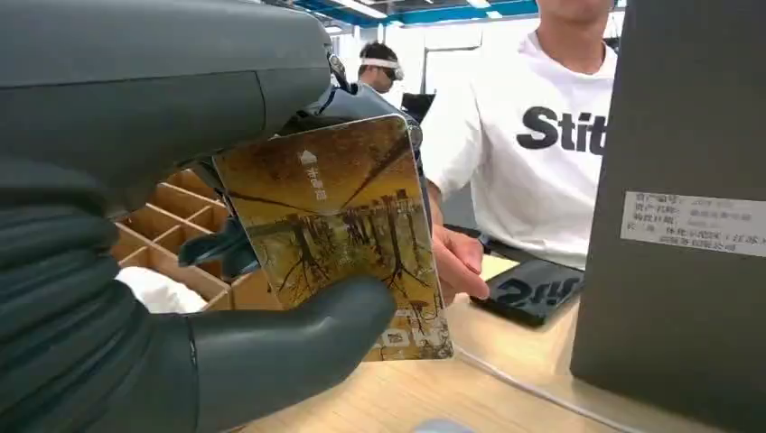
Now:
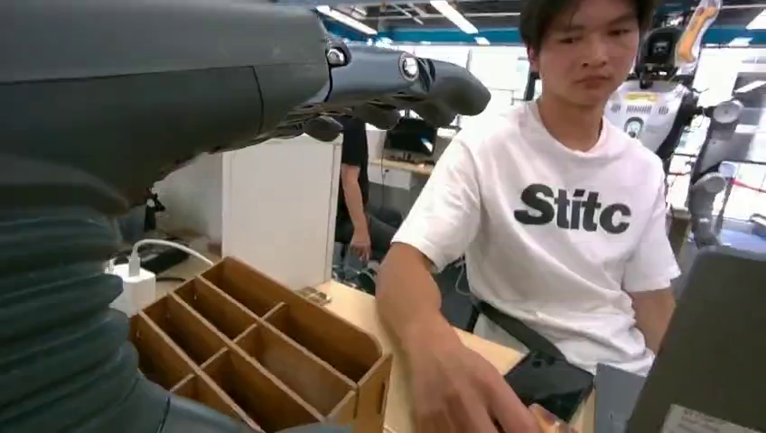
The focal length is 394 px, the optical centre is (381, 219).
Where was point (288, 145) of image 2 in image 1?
hidden
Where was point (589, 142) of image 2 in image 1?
[592, 64]
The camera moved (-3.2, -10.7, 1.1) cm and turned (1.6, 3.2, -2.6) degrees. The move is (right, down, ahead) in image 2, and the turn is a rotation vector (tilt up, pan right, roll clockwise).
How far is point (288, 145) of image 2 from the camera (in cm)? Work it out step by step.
In image 1: hidden, so can't triangulate
Estimated depth: about 56.2 cm
